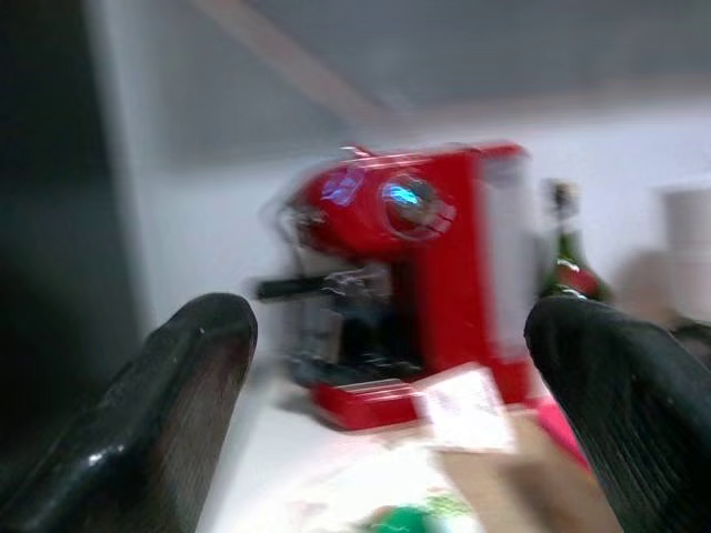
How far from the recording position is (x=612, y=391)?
0.07m

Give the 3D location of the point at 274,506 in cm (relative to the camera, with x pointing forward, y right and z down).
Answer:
(32.4, -5.8, 17.2)

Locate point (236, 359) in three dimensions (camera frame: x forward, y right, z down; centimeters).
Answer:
(8.6, -2.3, 1.7)

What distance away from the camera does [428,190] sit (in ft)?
1.45

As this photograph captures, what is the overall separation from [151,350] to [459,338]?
0.41 meters

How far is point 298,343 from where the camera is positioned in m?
0.49

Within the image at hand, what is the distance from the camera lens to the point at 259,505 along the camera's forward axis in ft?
1.08

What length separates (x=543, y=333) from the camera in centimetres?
9.4

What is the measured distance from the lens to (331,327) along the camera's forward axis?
48.8cm

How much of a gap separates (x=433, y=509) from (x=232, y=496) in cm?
22.2

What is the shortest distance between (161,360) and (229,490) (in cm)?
33.7

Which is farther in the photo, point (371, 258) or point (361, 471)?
point (371, 258)

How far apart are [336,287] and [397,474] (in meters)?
0.20

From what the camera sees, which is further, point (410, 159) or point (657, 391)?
point (410, 159)

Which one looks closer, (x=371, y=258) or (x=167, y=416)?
(x=167, y=416)

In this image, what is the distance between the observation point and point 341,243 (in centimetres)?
45.1

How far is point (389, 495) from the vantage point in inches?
12.76
